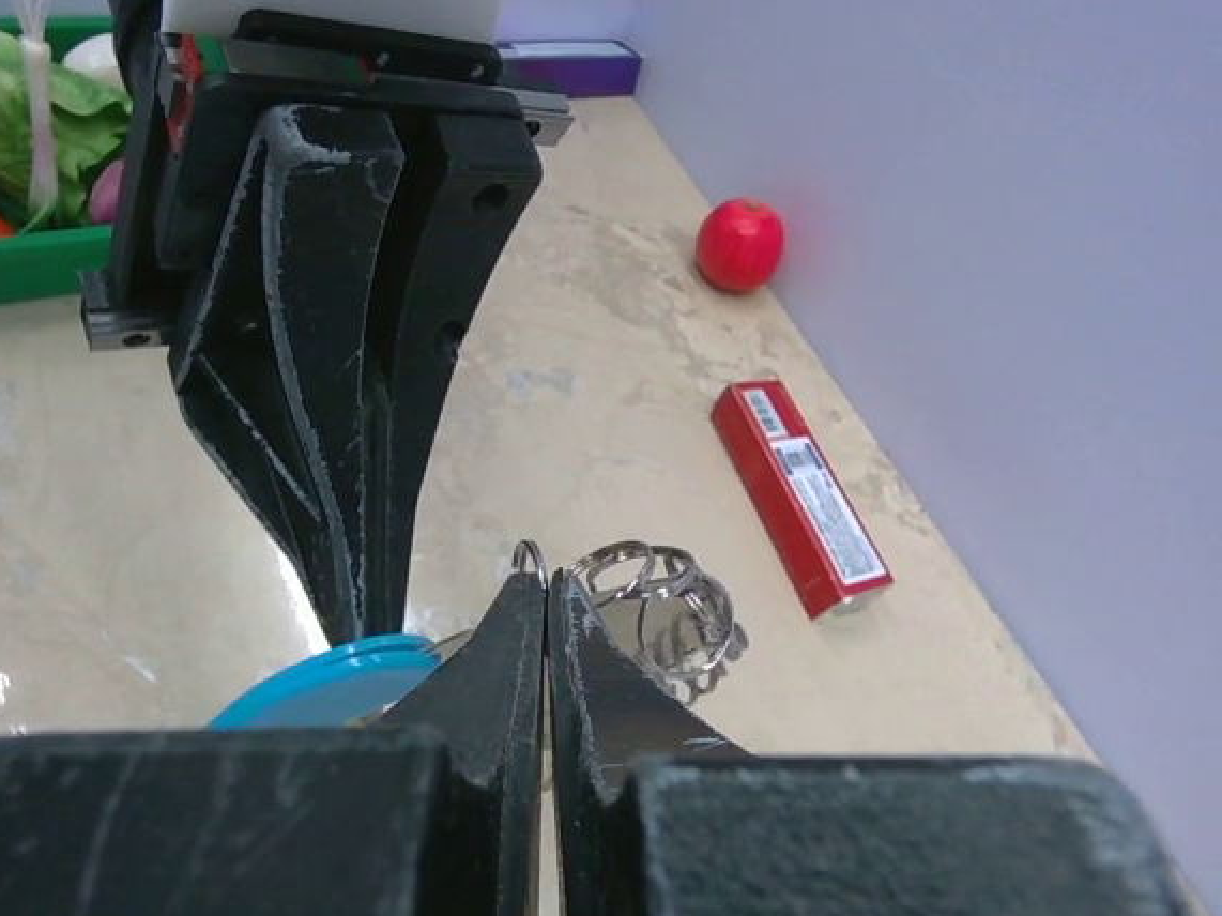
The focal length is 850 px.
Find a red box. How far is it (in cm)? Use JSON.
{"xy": [825, 546], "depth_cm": 59.0}
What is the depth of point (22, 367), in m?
0.559
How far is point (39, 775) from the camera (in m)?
0.033
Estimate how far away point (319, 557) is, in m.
0.196
